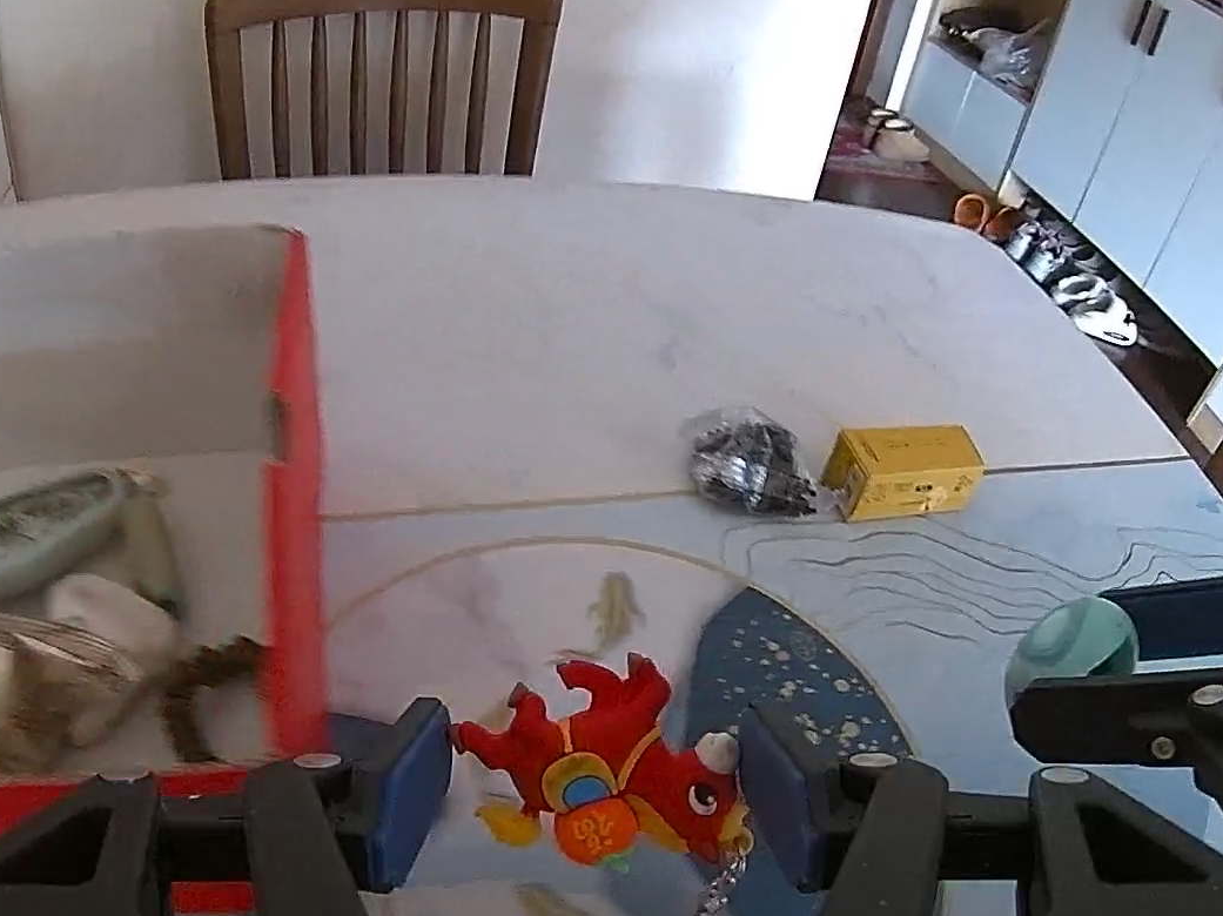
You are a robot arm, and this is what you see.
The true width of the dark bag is 1.9 in.
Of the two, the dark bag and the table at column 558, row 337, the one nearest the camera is the dark bag.
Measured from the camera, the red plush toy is 5.7 in away.
